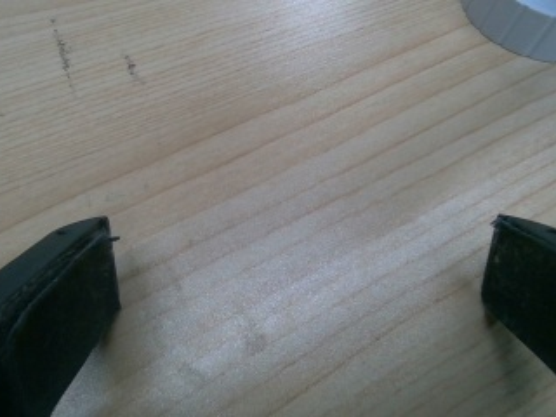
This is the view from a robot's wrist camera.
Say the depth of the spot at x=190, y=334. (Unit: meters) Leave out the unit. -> 0.091
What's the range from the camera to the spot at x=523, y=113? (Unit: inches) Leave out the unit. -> 5.0
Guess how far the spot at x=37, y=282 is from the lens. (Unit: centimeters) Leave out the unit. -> 6.0
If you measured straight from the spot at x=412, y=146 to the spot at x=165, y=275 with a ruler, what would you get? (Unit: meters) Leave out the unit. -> 0.083
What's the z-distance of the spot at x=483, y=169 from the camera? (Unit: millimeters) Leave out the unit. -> 116
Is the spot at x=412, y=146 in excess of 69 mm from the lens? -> Yes
